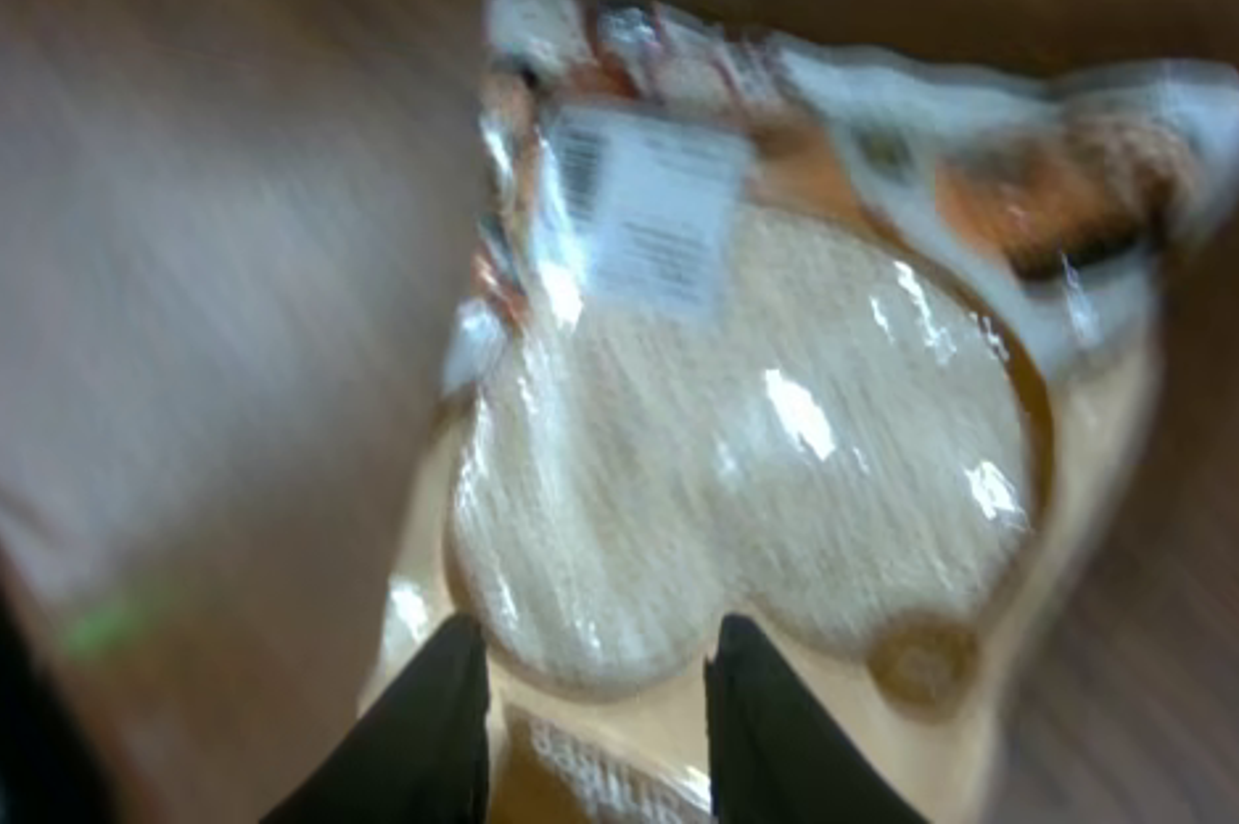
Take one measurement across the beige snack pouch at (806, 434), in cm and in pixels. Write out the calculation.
Real span: about 16.3 cm
Opposite edges: (446, 371), (1117, 489)
Span in the image = sqrt((1117 - 446)^2 + (489 - 371)^2) = 681 px
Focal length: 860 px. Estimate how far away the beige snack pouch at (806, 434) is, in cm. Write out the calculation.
Distance from the camera = focal length * real span / span in the image = 860 * 16.3 / 681 = 20.6 cm
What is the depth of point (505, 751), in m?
0.24
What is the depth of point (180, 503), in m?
0.31
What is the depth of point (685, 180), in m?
0.20
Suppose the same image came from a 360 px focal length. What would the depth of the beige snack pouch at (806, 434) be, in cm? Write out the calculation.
Distance from the camera = focal length * real span / span in the image = 360 * 16.3 / 681 = 8.6 cm
